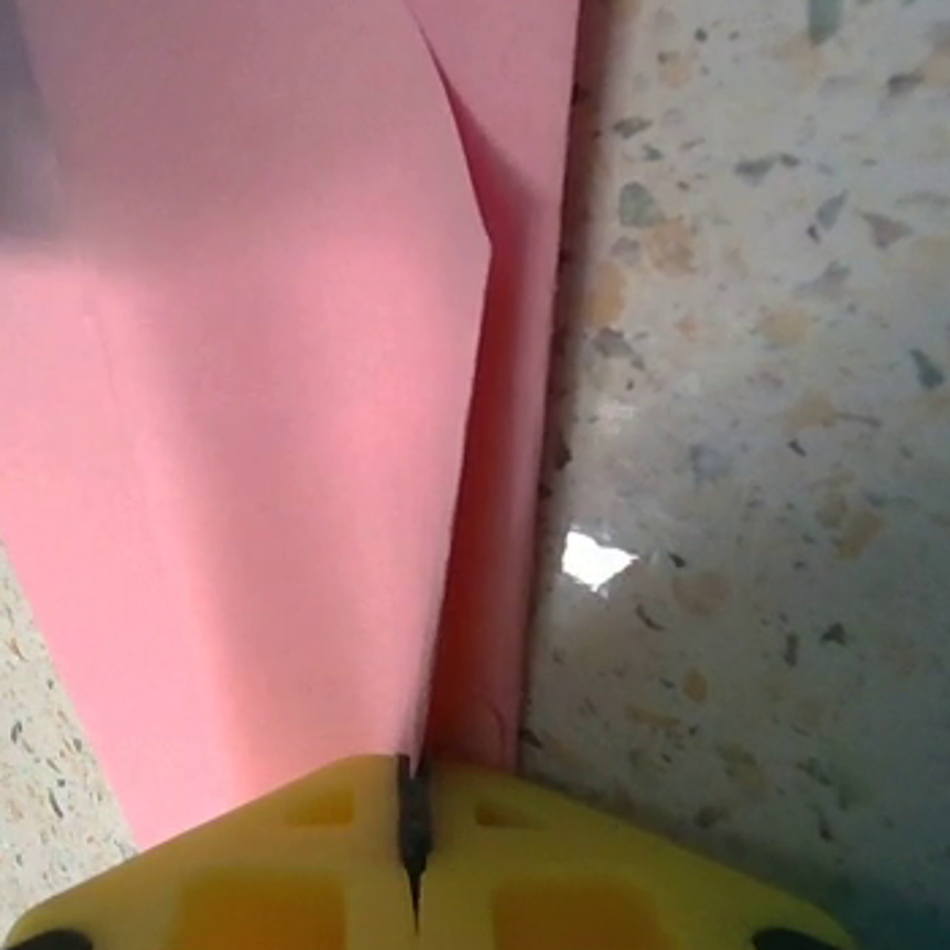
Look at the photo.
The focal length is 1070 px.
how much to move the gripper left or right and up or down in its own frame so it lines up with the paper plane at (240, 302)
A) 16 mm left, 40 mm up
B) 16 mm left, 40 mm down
A) 16 mm left, 40 mm up
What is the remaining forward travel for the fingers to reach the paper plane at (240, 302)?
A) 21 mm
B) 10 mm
A) 21 mm
